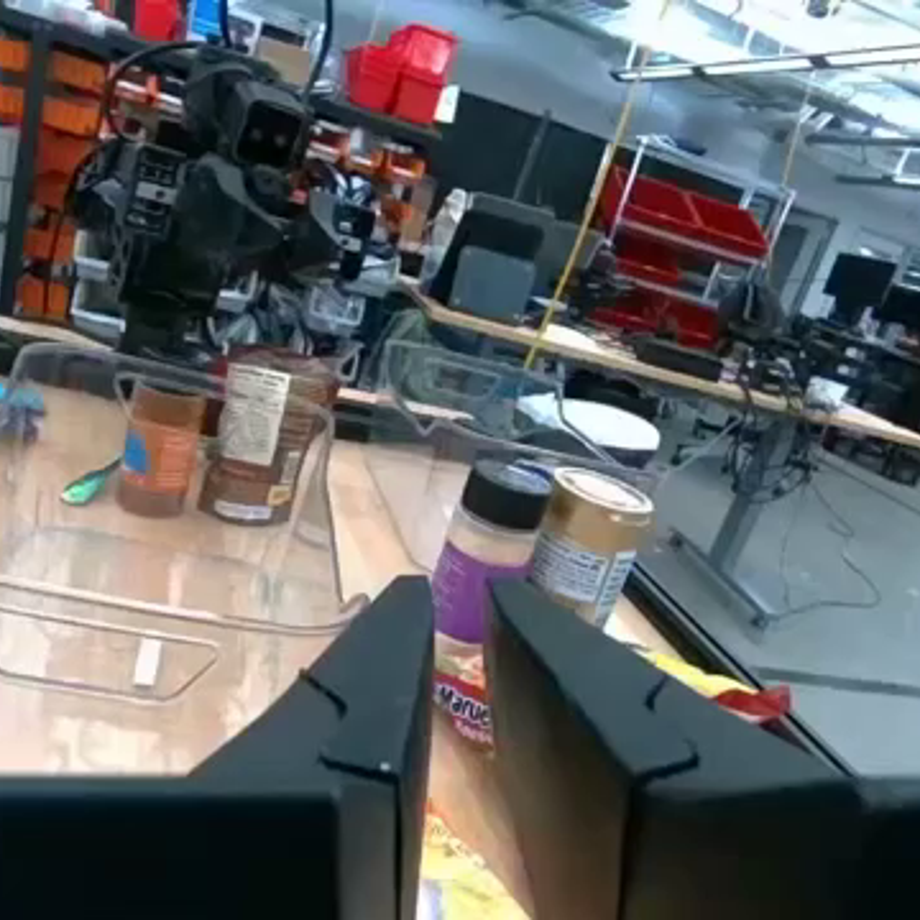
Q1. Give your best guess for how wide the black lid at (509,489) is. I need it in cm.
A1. 4.2 cm

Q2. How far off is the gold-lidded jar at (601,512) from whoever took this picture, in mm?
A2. 436 mm

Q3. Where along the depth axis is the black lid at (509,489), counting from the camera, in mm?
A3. 421 mm

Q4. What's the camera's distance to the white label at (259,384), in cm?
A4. 52.4 cm

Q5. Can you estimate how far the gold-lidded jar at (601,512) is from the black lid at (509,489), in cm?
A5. 5.5 cm

